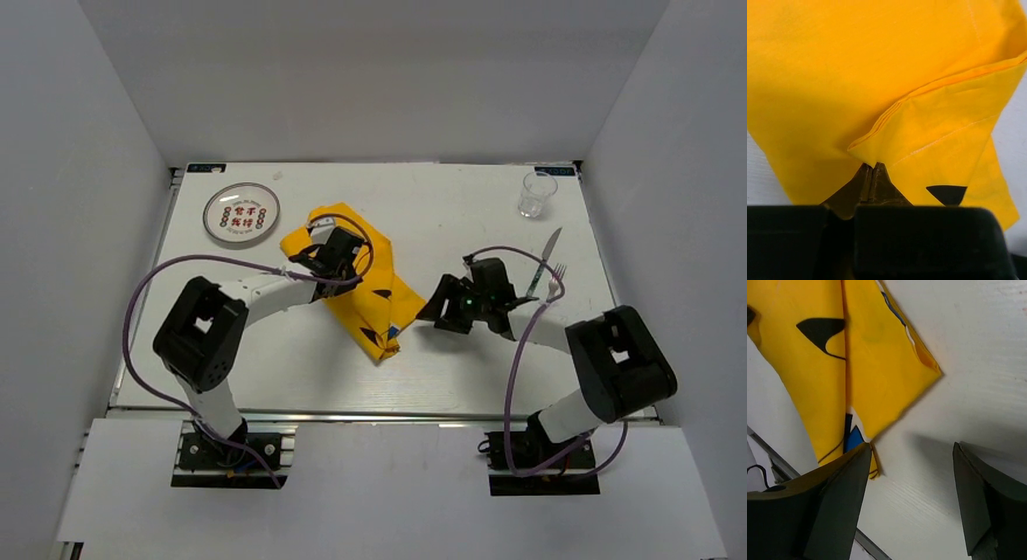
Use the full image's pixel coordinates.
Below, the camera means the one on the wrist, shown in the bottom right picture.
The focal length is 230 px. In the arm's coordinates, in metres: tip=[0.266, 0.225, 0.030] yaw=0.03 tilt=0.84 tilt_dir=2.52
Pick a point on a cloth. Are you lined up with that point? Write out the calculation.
Cloth: at (881, 361)
Going straight down, the gripper lands at: (931, 438)
Error right in the picture ≈ -0.046 m
Error up in the picture ≈ 0.048 m
Picture right, in the arm's axes = (cos(yaw), sin(yaw)) = (cos(0.03), sin(0.03)) = (1.000, 0.030)
Picture up, in the arm's axes = (-sin(yaw), cos(yaw)) = (-0.030, 1.000)
Move = error right × picture right + error up × picture up = -0.046 × (1.000, 0.030) + 0.048 × (-0.030, 1.000) = (-0.047, 0.047) m
Goal = tip + move = (0.266, 0.225) + (-0.047, 0.047) = (0.219, 0.272) m
Length of the move = √((-0.047)² + 0.047²) = 0.066 m
Lined up (within 0.02 m)? 0.066 ≥ 0.02, so no
